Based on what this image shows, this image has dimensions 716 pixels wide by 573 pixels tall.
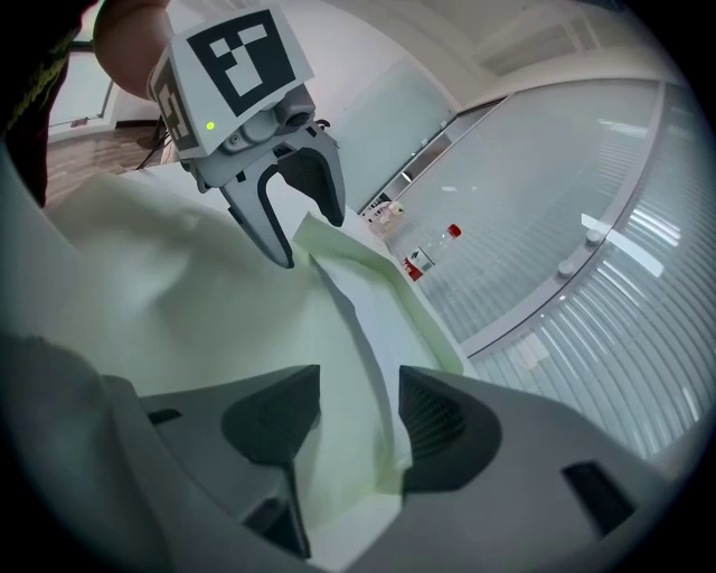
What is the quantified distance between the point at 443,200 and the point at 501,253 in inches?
17.10

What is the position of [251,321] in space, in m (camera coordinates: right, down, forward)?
(-0.090, 0.030, 0.131)

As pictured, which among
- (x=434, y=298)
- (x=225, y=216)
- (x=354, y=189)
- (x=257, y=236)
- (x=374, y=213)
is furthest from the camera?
(x=354, y=189)

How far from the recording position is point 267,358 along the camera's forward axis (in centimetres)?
12.1

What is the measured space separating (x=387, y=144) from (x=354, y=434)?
2116 mm

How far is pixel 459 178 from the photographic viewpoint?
643 millimetres

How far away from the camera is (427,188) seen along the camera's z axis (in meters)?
0.83

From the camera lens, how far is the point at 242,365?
0.341 ft

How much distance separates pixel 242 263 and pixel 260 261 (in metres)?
0.02

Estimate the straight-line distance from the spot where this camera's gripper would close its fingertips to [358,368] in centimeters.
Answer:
7.7

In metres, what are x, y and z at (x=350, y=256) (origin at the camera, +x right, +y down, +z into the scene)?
(-0.011, -0.054, 0.299)

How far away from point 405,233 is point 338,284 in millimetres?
642

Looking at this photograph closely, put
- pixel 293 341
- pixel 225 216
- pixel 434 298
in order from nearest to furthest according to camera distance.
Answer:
1. pixel 293 341
2. pixel 225 216
3. pixel 434 298

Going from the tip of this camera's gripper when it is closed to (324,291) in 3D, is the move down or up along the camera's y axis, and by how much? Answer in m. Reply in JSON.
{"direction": "up", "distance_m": 0.047}

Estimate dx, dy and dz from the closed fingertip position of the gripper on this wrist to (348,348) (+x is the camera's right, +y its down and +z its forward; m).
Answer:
(-0.002, 0.016, 0.078)

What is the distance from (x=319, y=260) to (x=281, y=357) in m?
0.16

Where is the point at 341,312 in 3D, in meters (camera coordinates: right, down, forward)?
(-0.019, 0.033, 0.217)

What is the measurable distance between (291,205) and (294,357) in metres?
0.33

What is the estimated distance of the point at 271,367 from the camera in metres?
0.12

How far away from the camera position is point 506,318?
251 mm

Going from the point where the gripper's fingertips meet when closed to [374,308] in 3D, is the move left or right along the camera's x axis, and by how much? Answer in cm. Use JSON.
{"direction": "right", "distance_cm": 3.5}

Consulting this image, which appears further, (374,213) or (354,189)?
(354,189)

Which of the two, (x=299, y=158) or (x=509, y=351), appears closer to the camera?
(x=299, y=158)

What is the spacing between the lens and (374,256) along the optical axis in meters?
0.30

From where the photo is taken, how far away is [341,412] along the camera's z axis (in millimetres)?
130

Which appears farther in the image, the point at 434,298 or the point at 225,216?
the point at 434,298

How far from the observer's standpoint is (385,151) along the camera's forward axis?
149.9 cm
